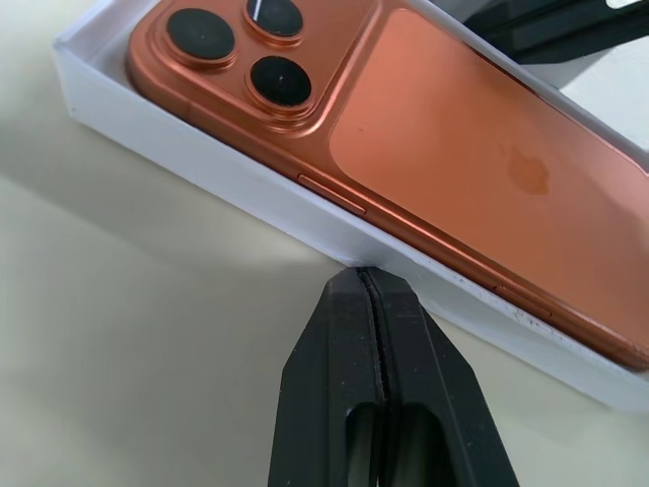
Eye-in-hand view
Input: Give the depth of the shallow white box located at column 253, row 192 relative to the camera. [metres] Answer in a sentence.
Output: The distance between the lens and the shallow white box located at column 253, row 192 is 0.089 m.
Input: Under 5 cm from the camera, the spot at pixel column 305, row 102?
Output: no
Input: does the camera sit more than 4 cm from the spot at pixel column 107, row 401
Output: yes
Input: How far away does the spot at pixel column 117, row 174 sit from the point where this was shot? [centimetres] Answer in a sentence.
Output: The depth of the spot at pixel column 117, row 174 is 9.2 cm.
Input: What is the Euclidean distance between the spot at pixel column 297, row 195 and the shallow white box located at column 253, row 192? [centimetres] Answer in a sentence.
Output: distance from the spot at pixel column 297, row 195 to the shallow white box located at column 253, row 192 is roughly 1.2 cm
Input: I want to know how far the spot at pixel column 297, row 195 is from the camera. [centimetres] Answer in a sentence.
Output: From the lens, the spot at pixel column 297, row 195 is about 8.3 cm away.
